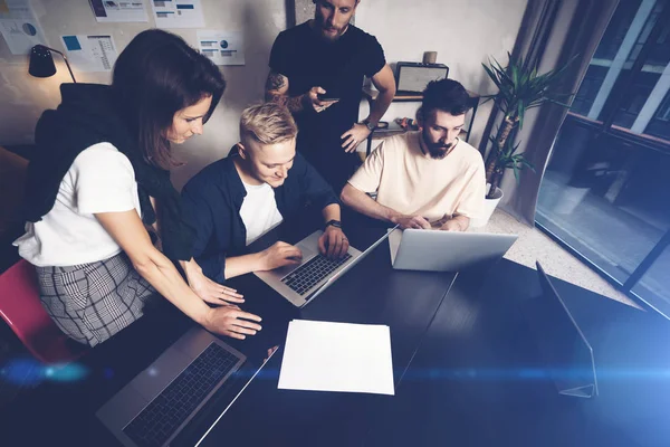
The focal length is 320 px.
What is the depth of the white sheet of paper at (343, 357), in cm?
90.9
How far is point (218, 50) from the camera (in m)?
2.553
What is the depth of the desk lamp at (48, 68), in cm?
207.8
